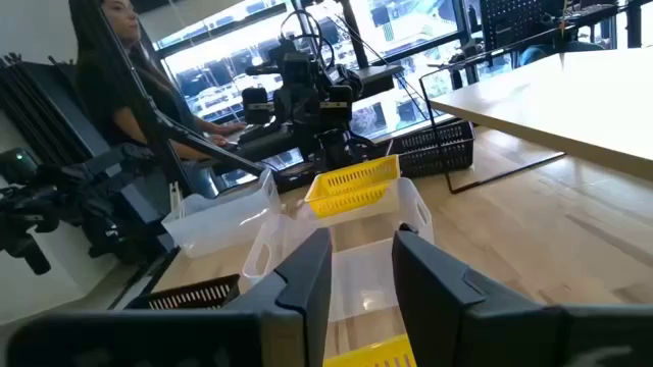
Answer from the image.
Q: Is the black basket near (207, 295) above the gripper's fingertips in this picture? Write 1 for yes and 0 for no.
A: 0.
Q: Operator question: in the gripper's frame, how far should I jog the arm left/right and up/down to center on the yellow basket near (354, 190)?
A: It's 2.2 cm right and 12.9 cm down.
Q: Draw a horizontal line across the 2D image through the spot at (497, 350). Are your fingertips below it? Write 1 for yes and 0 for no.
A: 0.
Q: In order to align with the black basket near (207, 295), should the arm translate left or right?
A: The answer is left.
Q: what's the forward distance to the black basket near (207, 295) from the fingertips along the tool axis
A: 22.1 cm ahead.
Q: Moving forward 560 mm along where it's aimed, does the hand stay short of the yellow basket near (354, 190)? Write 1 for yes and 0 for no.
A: 0
